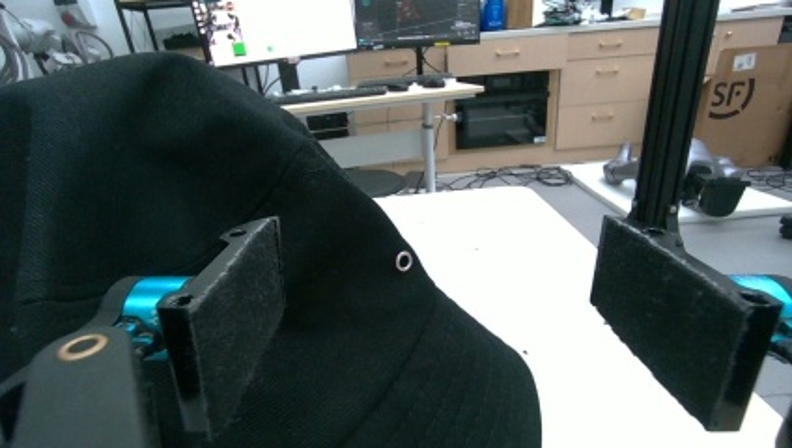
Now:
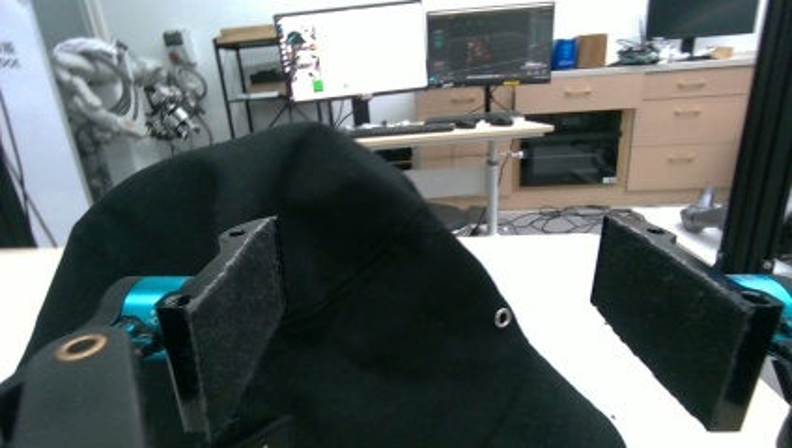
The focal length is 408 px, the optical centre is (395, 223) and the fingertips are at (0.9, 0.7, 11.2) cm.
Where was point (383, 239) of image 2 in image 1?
[264, 183]
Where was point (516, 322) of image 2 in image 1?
[420, 264]
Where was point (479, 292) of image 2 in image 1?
[374, 234]
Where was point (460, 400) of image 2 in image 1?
[360, 348]
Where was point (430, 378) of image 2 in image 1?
[327, 328]
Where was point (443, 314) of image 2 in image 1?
[337, 260]
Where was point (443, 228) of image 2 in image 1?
[330, 167]
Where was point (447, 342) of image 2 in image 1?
[344, 290]
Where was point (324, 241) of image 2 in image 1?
[194, 189]
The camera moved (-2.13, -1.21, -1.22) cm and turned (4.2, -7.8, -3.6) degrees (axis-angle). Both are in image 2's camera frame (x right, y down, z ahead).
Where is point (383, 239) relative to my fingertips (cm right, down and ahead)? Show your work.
In image 1: (264, 183)
Lens distortion: small
Without the rotation = (264, 183) rotated by (-4.2, 7.8, 3.6) degrees = (325, 208)
Shift in x = 325 - 383 = -58 px
Pixels from centre = 325 - 395 = -70 px
Depth = (focal length * move right - pixels from centre * move ahead) / shift = (408 * (-2.13) - (-70) * (-1.22)) / (-58) = (-869.04 - 85.4) / (-58) = -954.44 / (-58) = 16.5 cm
Right of the camera = (x - centre x) * depth / focal length = (383 - 395) * 16.5 / 408 = -0.5 cm
Down from the camera = (y - centre y) * depth / focal length = (239 - 223) * 16.5 / 408 = 0.6 cm
Offset = (right, down, depth) - fingertips = (-0.5, 0.6, 16.5) - (0.9, 0.7, 11.2) = (-1.4, -0.1, 5.3) cm
Between the fingers? no
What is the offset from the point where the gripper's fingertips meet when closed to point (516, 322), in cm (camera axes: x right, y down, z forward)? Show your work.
In image 1: (420, 264)
Lens distortion: small
Without the rotation = (420, 264) rotated by (-4.2, 7.8, 3.6) degrees = (473, 299)
Shift in x = 473 - 516 = -43 px
Pixels from centre = 473 - 395 = 78 px
Depth = (focal length * move right - pixels from centre * move ahead) / shift = (408 * (-2.13) - 78 * (-1.22)) / (-43) = (-869.04 - (-95.16)) / (-43) = -773.88 / (-43) = 18.0 cm
Right of the camera = (x - centre x) * depth / focal length = (516 - 395) * 18.0 / 408 = 5.3 cm
Down from the camera = (y - centre y) * depth / focal length = (322 - 223) * 18.0 / 408 = 4.4 cm
Offset = (right, down, depth) - fingertips = (5.3, 4.4, 18.0) - (0.9, 0.7, 11.2) = (4.4, 3.7, 6.8) cm
Between the fingers? no
